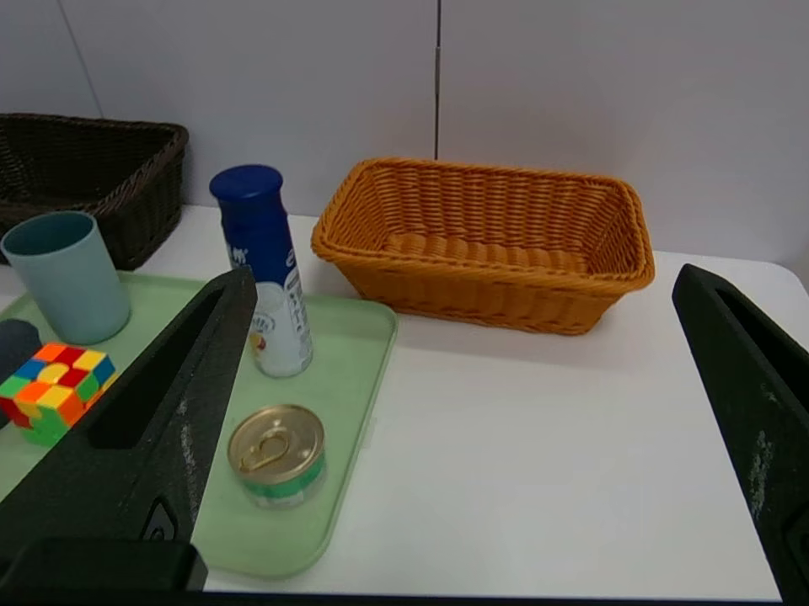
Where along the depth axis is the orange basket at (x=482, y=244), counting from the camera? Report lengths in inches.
The orange basket at (x=482, y=244) sits about 24 inches away.
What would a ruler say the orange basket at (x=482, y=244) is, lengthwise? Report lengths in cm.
It measures roughly 29 centimetres.
